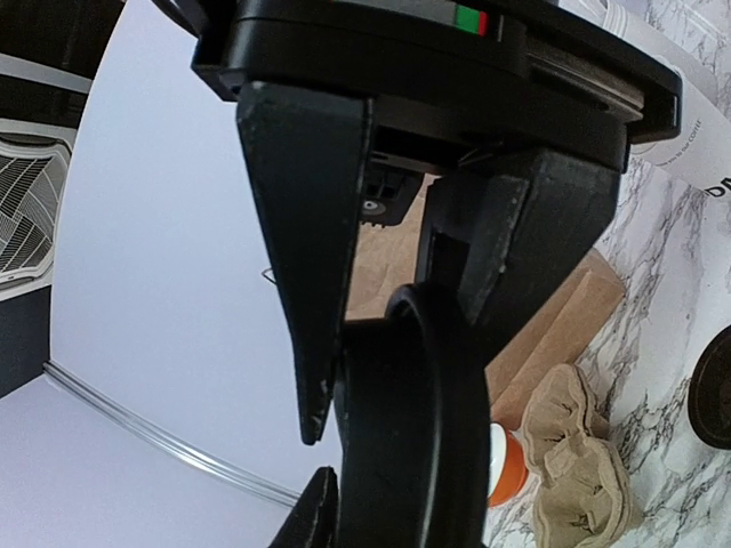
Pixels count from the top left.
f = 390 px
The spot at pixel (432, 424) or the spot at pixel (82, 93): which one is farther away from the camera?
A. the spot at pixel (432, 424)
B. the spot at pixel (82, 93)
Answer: B
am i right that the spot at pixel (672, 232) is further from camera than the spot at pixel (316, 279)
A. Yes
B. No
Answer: A
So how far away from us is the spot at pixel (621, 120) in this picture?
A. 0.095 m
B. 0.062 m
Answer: B
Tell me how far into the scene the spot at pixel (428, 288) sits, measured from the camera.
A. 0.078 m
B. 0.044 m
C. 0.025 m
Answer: A
